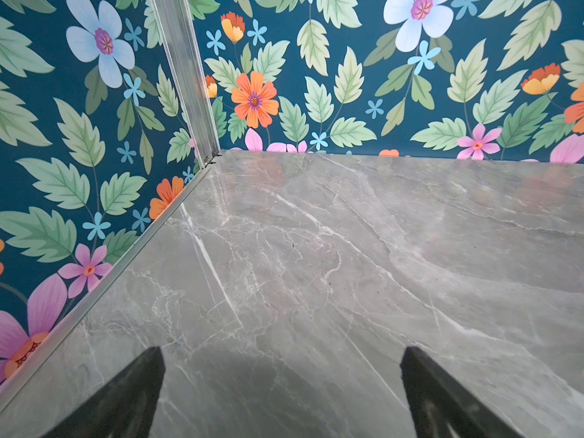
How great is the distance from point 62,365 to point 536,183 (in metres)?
0.537

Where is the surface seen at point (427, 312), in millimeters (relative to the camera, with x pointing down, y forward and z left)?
(72, 204, -111)

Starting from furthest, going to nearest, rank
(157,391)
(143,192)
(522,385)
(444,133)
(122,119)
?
(444,133) → (143,192) → (122,119) → (522,385) → (157,391)

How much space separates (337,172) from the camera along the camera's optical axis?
37.6 cm

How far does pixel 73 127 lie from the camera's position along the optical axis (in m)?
0.266

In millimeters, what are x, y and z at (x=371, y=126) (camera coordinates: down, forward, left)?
(-147, 423, -134)

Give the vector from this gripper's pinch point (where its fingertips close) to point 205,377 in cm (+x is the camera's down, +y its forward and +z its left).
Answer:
(5.5, 8.0, 5.9)

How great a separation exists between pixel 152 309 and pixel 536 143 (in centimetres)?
56.1

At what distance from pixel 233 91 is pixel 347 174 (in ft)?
0.813

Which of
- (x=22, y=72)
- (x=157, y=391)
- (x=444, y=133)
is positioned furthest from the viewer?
(x=444, y=133)

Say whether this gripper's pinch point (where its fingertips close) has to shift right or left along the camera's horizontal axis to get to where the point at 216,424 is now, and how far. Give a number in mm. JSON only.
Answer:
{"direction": "left", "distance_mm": 44}

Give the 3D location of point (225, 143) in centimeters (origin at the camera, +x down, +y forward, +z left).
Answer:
(-14.3, 49.7, 13.7)

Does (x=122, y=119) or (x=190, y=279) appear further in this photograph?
(x=122, y=119)

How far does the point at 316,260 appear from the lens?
250 mm

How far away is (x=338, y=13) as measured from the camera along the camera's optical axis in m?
0.347

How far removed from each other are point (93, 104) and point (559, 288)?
1.651 ft

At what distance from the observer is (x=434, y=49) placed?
0.350 meters

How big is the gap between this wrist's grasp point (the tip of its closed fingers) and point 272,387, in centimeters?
9.4

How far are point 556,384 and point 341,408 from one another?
0.141 metres

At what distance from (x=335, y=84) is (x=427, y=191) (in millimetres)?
210

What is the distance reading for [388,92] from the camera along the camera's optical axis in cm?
39.0

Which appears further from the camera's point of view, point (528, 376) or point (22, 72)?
point (22, 72)

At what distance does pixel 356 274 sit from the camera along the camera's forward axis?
0.235 metres

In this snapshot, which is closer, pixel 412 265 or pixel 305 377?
pixel 305 377

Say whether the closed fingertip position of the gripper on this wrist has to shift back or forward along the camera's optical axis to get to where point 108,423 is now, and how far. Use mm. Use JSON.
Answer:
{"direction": "back", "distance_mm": 34}

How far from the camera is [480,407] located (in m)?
0.066

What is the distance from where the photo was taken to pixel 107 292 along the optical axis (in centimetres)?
23.1
